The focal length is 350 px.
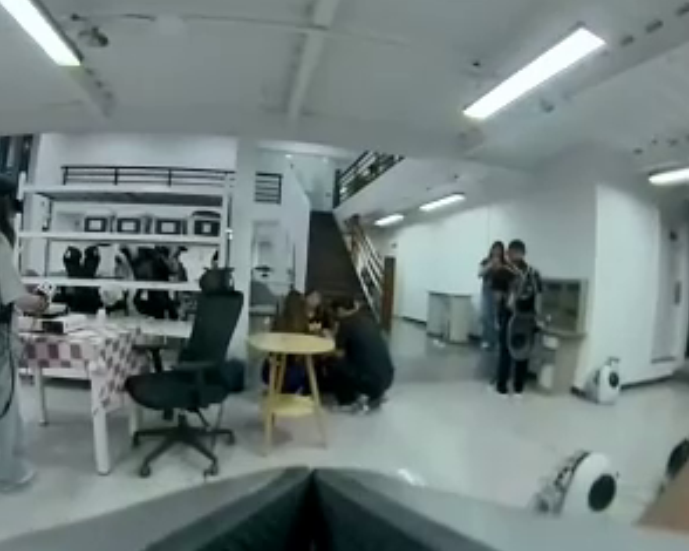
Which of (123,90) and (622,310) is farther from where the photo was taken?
(622,310)

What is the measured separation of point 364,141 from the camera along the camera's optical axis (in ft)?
12.251

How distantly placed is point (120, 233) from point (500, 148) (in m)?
4.224

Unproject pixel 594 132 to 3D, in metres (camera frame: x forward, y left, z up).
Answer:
(3.253, -2.638, 1.511)

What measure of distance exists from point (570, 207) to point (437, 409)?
2778 millimetres

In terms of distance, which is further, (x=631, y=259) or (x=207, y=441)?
(x=631, y=259)

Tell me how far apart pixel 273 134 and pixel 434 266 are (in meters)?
3.604

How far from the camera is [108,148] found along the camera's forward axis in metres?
5.684

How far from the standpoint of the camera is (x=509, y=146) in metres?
3.986

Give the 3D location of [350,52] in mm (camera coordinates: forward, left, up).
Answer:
(2499, -73, 1716)

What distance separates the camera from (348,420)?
2.676 metres

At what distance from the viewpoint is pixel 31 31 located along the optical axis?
4.418 ft

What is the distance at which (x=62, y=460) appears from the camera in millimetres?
1531

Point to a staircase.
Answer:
[366, 237]

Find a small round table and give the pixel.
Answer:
[291, 362]

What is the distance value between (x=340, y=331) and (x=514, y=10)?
8.566 ft

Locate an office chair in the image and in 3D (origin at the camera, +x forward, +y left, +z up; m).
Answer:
(183, 383), at (1.845, 0.918, -0.621)

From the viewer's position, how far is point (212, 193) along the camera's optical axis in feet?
9.470

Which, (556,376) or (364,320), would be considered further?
(556,376)

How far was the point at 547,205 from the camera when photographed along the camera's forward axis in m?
4.094
